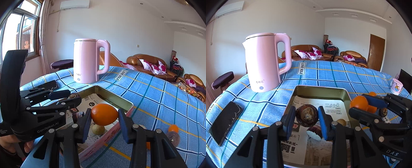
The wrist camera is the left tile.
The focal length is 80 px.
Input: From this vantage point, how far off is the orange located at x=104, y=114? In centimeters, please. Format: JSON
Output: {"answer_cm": 10.1}
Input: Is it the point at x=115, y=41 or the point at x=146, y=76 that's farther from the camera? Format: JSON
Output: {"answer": "point at x=115, y=41"}
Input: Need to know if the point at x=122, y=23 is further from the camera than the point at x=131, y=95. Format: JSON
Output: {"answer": true}
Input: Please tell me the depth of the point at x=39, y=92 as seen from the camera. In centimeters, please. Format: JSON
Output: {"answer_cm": 12.9}
